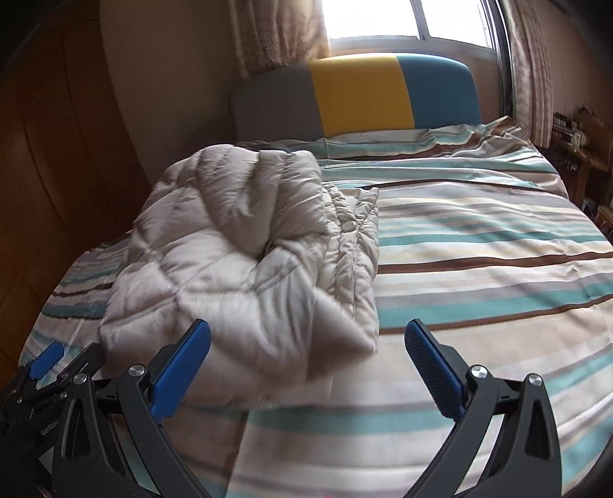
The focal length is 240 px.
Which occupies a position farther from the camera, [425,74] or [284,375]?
[425,74]

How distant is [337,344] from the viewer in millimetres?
125

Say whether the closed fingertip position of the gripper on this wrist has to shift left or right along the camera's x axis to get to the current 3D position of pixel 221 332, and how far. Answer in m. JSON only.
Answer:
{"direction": "left", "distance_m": 0.050}

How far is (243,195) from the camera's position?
0.214 metres

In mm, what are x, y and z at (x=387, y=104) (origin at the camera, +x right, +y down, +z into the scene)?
(363, -676, 868)

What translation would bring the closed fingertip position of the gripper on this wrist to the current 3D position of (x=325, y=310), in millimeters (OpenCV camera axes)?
(9, -5, 1)

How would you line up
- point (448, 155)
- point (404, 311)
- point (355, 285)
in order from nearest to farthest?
point (355, 285)
point (404, 311)
point (448, 155)

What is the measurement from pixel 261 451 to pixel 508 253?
0.352 metres

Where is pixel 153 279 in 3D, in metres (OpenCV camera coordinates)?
(-0.118, 0.019, 0.154)

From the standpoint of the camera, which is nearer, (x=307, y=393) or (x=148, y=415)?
(x=148, y=415)

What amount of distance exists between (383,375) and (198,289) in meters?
0.158

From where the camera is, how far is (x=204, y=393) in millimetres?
127

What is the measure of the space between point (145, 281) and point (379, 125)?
1070mm

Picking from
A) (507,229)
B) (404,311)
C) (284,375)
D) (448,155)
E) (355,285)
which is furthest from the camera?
(448,155)

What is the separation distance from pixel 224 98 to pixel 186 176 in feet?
4.216

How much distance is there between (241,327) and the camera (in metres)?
0.126

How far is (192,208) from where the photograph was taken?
21.3cm

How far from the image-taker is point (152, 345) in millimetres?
125

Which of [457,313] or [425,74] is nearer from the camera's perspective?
[457,313]

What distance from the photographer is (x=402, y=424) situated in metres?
0.134

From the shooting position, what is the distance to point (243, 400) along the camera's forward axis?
0.146 m

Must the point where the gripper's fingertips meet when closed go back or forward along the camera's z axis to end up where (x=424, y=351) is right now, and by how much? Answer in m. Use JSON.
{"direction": "back", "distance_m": 0.038}

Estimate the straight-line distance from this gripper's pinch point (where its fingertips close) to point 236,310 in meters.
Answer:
0.042

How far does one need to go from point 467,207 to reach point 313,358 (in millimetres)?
344

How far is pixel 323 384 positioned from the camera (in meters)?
0.144

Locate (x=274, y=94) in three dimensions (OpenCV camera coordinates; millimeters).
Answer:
(-150, -742, 912)

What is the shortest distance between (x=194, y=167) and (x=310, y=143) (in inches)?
31.46
